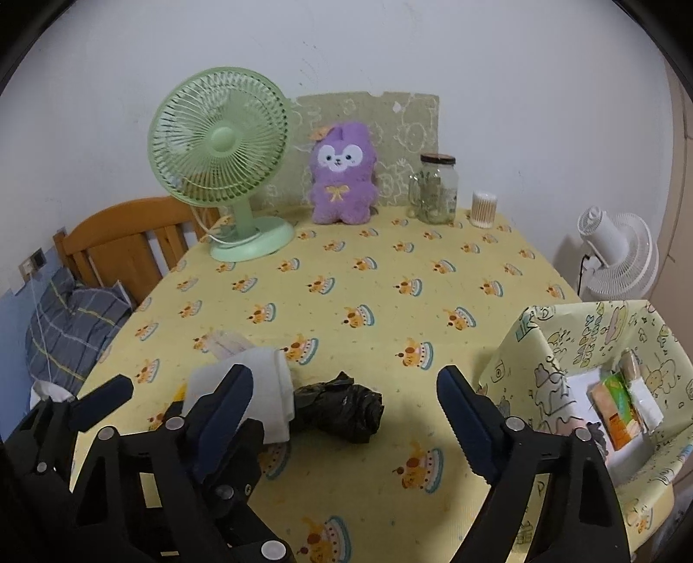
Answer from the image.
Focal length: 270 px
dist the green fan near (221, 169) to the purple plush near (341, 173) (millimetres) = 244
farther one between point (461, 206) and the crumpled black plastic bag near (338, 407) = point (461, 206)
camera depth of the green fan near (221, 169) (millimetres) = 313
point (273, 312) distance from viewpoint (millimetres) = 323
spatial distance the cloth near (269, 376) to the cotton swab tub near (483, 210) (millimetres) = 519
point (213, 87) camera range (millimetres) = 245
